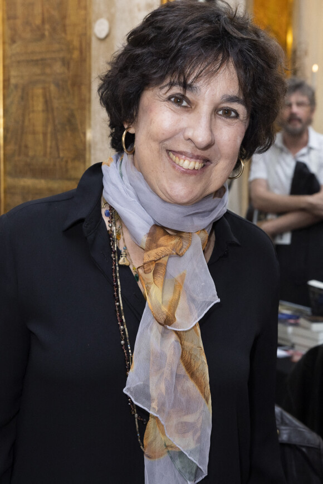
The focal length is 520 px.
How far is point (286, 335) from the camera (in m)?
2.920
